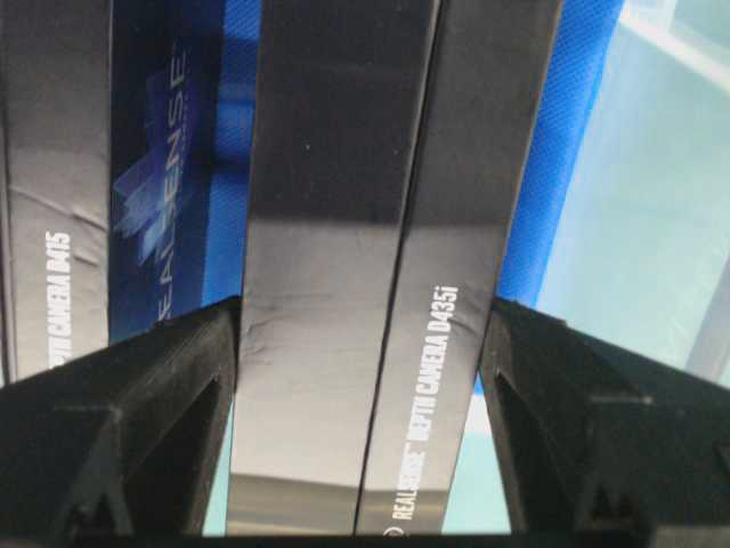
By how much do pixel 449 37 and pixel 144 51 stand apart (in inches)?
2.72

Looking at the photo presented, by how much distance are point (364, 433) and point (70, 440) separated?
7.8cm

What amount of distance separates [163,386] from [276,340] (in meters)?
0.04

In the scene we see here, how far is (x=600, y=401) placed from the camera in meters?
0.09

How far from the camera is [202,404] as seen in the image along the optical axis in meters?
0.13

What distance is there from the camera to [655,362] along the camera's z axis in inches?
4.20

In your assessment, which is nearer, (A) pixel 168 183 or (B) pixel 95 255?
(B) pixel 95 255

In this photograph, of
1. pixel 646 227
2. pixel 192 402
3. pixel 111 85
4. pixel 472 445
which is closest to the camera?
pixel 192 402

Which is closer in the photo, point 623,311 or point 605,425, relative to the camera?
point 605,425

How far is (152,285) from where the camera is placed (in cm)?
19.7

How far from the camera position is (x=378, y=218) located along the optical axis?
0.442 feet

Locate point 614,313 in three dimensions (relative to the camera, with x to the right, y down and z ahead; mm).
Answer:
(65, 8, 190)

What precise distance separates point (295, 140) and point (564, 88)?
104 millimetres

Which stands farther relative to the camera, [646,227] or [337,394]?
[646,227]

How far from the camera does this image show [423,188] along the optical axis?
133 mm

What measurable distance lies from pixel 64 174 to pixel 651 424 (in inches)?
4.59

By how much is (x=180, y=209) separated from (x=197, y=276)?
0.04 m

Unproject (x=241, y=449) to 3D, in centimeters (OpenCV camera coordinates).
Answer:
(-2.5, 3.4, 15.2)

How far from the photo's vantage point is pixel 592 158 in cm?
20.5

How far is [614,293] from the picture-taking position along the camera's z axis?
0.19m

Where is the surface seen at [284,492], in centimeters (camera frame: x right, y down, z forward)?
(-1.6, 4.4, 15.8)

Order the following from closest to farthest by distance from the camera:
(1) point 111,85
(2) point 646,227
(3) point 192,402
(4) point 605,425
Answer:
(4) point 605,425 → (3) point 192,402 → (1) point 111,85 → (2) point 646,227

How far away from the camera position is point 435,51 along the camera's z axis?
0.405 ft
